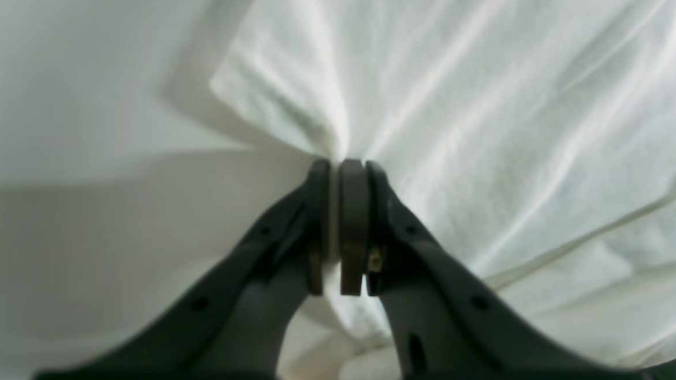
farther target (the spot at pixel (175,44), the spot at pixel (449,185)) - The spot at pixel (449,185).
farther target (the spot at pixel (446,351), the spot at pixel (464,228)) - The spot at pixel (464,228).
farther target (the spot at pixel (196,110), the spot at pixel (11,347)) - The spot at pixel (11,347).
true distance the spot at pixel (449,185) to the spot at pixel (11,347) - 199mm.
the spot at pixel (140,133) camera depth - 107mm.
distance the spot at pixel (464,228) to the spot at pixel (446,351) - 78mm.
